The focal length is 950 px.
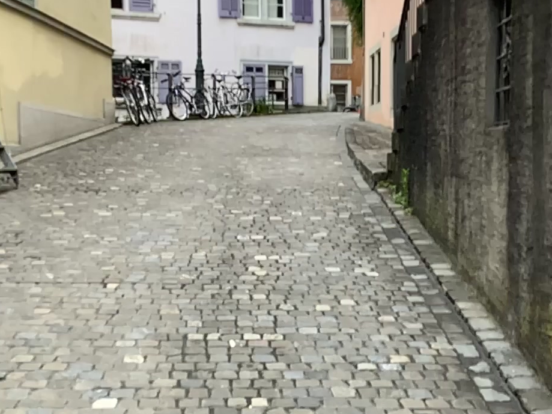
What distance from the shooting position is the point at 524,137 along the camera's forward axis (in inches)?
168

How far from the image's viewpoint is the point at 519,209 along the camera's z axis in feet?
14.3

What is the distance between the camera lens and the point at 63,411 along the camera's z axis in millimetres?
3728

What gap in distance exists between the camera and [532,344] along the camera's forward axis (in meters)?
4.13

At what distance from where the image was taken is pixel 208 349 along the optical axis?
178 inches

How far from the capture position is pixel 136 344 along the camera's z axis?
459 cm

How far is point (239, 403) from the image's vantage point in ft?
12.7

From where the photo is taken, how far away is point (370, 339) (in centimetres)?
470

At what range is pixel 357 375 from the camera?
4.20 meters
